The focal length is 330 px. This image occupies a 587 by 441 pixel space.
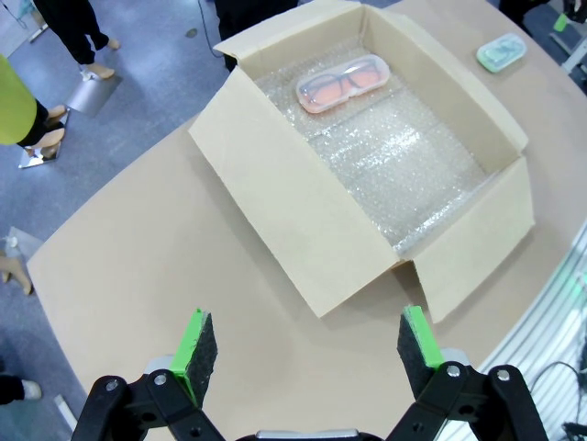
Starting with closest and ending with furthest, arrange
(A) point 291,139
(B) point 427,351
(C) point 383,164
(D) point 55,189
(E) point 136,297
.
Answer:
(B) point 427,351 → (A) point 291,139 → (E) point 136,297 → (C) point 383,164 → (D) point 55,189

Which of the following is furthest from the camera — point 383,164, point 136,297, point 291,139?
point 383,164

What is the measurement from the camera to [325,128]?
1.658 ft

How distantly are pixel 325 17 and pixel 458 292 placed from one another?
1.515ft

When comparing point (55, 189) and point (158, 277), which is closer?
point (158, 277)

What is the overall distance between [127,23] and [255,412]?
239.8 centimetres

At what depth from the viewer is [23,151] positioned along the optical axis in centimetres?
151.0

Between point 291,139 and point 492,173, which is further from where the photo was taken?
point 492,173

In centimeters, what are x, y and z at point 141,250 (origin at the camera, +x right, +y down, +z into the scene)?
(-22.8, 3.7, 46.4)

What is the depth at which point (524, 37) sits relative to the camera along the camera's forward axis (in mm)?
589

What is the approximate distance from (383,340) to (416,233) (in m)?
0.16

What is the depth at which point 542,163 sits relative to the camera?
495 millimetres

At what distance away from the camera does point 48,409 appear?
45.36 inches

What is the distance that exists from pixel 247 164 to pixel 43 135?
1.69 metres

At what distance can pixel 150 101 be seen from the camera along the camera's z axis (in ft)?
5.13

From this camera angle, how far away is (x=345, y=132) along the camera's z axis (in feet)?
1.65

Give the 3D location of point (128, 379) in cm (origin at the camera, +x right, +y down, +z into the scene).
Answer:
(-24.1, 22.6, 41.1)

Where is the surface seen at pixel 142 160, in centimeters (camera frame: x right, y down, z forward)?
(-24.8, -10.8, 50.3)

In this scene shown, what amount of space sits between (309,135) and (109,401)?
47.1 centimetres

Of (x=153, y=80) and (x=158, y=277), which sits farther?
(x=153, y=80)

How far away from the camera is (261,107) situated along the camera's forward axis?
419 millimetres

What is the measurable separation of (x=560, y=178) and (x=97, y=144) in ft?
6.16

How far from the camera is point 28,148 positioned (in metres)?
1.41
